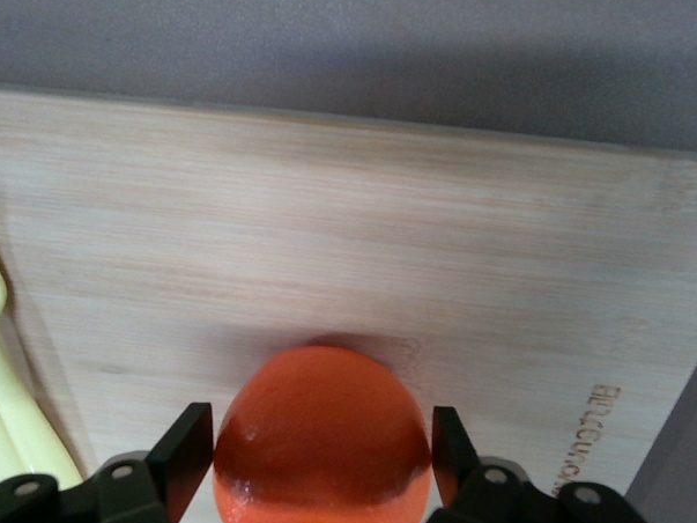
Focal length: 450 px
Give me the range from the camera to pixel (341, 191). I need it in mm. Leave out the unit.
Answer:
145
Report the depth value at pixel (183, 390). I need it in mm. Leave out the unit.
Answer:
188
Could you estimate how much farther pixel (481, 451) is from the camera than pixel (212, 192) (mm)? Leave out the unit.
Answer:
39
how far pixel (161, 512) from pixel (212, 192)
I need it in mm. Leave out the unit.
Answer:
95
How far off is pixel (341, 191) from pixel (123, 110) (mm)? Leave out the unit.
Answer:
73
